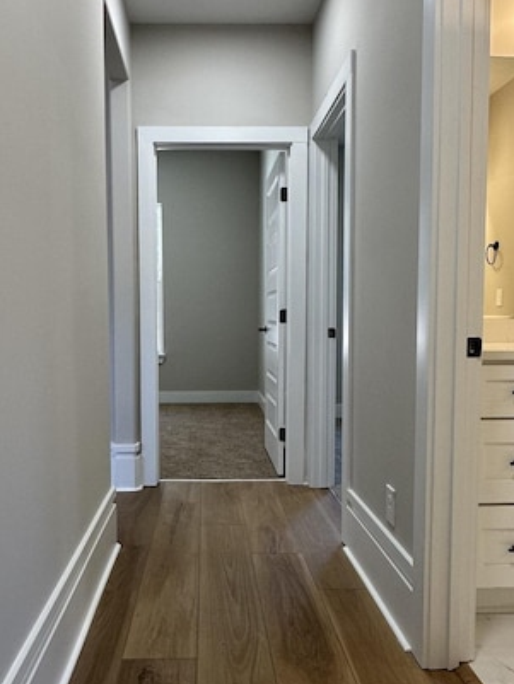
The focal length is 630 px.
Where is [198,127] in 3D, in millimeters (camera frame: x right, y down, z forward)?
(-322, -1147, 3394)

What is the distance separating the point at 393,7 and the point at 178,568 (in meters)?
2.05

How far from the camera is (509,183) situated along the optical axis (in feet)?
8.25

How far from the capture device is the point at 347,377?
260 centimetres

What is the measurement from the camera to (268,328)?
4.24 m

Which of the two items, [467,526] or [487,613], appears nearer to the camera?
[467,526]

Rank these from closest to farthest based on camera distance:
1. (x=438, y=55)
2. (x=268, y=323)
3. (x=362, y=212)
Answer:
(x=438, y=55) → (x=362, y=212) → (x=268, y=323)

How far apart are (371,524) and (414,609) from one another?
0.48m

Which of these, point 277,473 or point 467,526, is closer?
point 467,526

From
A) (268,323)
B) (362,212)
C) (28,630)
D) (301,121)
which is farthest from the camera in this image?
(268,323)

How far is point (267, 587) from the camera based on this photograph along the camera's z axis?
7.19ft

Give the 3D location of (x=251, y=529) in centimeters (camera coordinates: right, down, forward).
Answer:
(-3, 84, 278)

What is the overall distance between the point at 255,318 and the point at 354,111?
4175 mm

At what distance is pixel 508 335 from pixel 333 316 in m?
1.14

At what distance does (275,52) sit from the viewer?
135 inches

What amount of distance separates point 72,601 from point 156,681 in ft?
1.00

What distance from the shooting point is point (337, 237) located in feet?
11.4

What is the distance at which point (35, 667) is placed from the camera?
1300 millimetres

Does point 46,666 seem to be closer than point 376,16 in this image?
Yes

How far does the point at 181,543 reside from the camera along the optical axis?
260cm

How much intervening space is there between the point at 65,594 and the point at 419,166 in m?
1.48

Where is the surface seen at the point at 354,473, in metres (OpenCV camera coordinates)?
(0.38, 0.53, 2.52)

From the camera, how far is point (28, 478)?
4.30 feet
